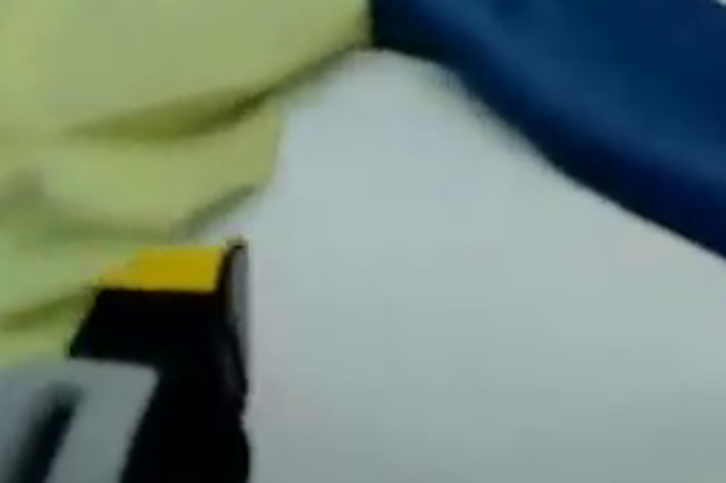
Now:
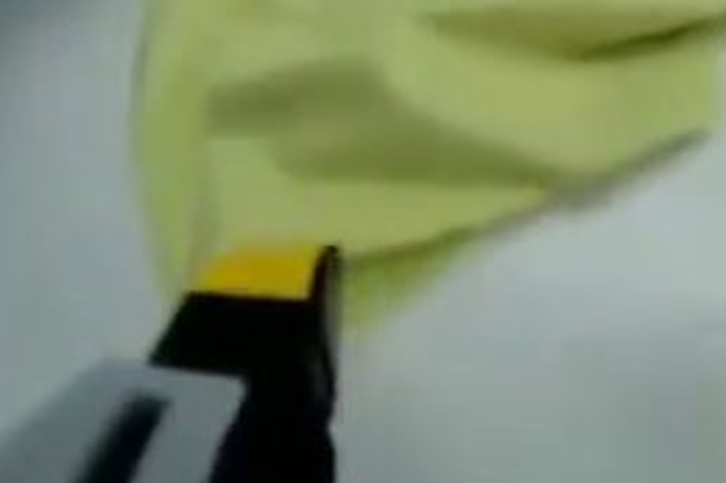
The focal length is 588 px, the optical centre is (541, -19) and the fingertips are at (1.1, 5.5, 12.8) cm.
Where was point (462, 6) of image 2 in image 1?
[92, 116]
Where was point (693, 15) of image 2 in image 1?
[255, 86]
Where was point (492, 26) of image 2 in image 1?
[115, 125]
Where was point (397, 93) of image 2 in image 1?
[58, 190]
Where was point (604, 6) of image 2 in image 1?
[183, 95]
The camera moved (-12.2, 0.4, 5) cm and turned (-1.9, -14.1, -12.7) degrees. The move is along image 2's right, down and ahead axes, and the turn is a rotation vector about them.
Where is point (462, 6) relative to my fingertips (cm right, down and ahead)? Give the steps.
Same point in image 1: (92, 116)
Lens distortion: too large to triangulate
Estimated depth ≈ 20.0 cm
Right of the camera = (x - centre x) × depth / focal length = (462 - 541) × 20.0 / 588 = -2.7 cm
Down from the camera = (y - centre y) × depth / focal length = (6 - (-19)) × 20.0 / 588 = 0.9 cm
Offset = (right, down, depth) - fingertips = (-2.7, 0.9, 20.0) - (1.1, 5.5, 12.8) = (-3.8, -4.6, 7.2) cm
Between the fingers? no
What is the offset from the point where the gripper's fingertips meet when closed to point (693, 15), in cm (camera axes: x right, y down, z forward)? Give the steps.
Same point in image 1: (255, 86)
Lens distortion: too large to triangulate
Estimated depth ≈ 19.7 cm
Right of the camera = (x - centre x) × depth / focal length = (693 - 541) × 19.7 / 588 = 5.1 cm
Down from the camera = (y - centre y) × depth / focal length = (15 - (-19)) × 19.7 / 588 = 1.1 cm
Offset = (right, down, depth) - fingertips = (5.1, 1.1, 19.7) - (1.1, 5.5, 12.8) = (4.0, -4.4, 6.9) cm
Between the fingers? no
